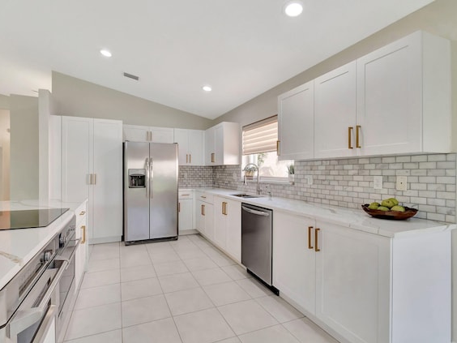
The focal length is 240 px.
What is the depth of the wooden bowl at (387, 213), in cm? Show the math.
Opposite edges: (361, 207), (418, 211)
Actual size ~ 38.2 cm
Apparent size = sqrt((418 - 361)**2 + (211 - 207)**2) = 57 px
Distance = focal length * actual size / apparent size = 240 * 38.2 / 57 = 160.8 cm
